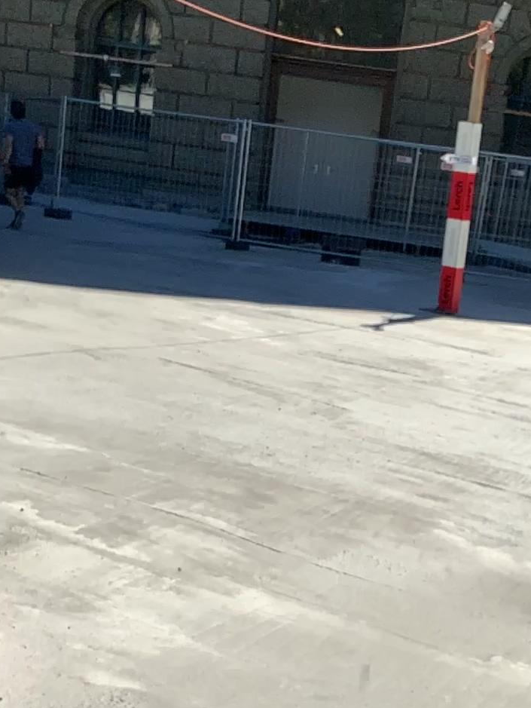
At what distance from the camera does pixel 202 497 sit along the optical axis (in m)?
4.52

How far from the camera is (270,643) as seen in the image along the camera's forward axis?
3212 millimetres

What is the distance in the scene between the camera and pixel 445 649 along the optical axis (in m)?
3.28

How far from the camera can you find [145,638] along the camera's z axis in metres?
3.18

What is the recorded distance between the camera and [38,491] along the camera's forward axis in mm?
4334
